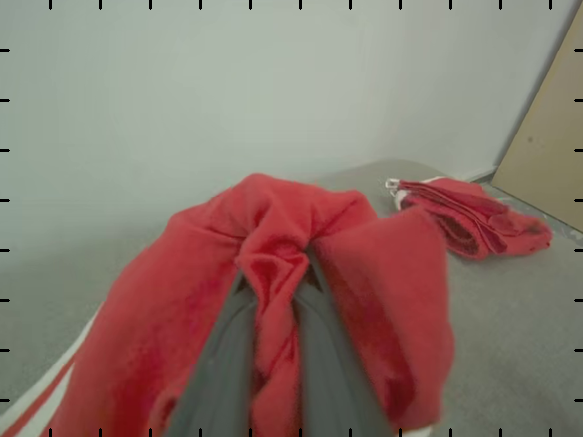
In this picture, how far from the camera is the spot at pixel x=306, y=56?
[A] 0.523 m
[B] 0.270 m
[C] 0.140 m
A
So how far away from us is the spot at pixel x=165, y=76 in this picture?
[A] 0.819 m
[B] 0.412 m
B
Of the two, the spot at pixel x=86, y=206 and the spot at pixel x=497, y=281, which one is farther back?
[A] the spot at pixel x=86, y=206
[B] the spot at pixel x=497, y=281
A
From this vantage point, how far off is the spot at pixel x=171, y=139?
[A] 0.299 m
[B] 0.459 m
B
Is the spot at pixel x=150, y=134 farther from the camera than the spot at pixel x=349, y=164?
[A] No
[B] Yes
A
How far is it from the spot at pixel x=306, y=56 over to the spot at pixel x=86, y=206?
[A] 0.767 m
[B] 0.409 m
B
